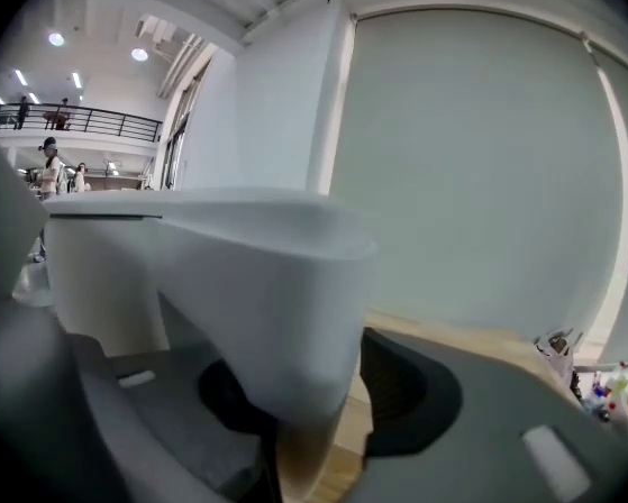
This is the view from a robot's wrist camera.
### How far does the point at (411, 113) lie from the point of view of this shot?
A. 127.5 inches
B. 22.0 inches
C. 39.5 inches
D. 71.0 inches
B.

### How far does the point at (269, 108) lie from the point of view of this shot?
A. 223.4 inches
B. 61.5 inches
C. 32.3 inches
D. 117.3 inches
C.

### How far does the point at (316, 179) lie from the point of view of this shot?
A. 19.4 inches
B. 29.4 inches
B.

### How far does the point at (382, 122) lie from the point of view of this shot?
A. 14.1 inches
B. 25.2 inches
B.

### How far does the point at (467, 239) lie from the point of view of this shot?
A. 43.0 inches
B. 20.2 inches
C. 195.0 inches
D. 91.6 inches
B.

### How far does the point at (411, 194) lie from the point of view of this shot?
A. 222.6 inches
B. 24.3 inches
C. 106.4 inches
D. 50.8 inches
B.

